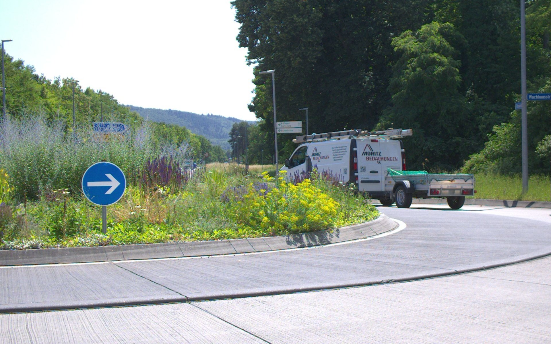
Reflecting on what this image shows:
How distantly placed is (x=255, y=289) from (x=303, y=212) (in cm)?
438

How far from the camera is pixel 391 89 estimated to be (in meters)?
60.0

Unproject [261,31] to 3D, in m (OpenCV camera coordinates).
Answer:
(-0.78, -8.35, 60.43)

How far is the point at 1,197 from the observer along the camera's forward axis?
14.7 metres

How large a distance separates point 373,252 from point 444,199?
41.0ft

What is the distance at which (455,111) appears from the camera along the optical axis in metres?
51.8

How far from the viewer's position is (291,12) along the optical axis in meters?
57.2

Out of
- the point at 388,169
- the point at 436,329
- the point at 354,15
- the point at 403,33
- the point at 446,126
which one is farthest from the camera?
the point at 354,15

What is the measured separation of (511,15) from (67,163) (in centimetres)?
4356

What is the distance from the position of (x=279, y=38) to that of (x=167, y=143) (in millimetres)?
39320

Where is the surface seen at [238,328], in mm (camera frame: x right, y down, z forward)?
(-296, 1318, 8140)

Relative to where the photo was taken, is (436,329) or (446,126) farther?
(446,126)

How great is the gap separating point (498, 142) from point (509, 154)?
862cm

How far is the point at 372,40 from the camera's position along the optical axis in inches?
2372

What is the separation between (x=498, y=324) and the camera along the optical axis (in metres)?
8.34

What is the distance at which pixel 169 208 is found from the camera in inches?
575

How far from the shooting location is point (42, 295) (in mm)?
9457

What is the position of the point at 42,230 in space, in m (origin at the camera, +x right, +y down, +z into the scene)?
(-3.04, 0.81, 12.95)

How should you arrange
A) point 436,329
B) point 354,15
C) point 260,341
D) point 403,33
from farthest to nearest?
point 354,15 > point 403,33 > point 436,329 > point 260,341

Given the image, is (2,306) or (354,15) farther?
(354,15)

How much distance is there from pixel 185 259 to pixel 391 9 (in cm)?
4891

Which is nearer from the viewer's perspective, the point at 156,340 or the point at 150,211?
the point at 156,340

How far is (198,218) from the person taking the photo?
14.0m
